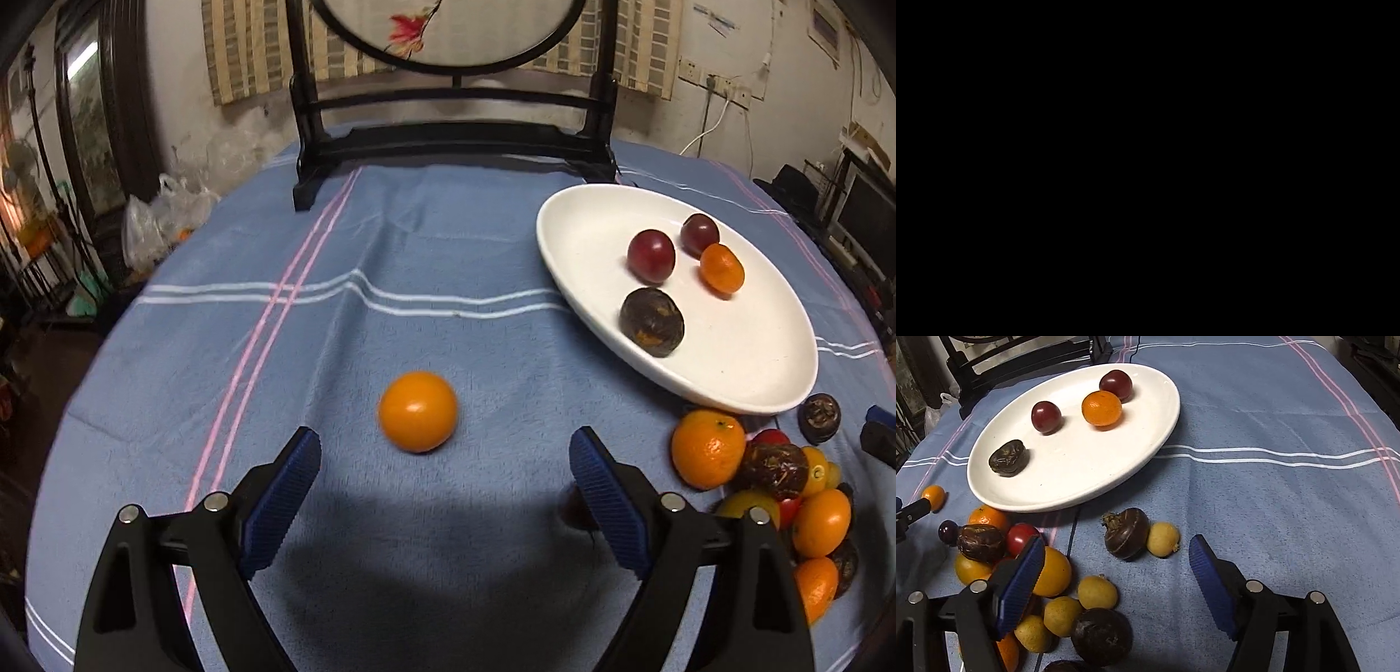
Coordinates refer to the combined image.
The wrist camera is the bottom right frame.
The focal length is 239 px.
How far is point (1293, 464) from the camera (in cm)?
17.3
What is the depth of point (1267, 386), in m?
0.254
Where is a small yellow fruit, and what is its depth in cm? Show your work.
Location: (1163, 539)
Endpoints: (1160, 558), (1167, 522)
Size in pixels = √((1167 − 1160)² + (558 − 522)²) = 37 px
Actual size ≈ 2.5 cm
Depth = focal length × actual size / size in pixels = 239 × 2.5 / 37 = 16.1 cm
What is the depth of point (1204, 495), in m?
0.182
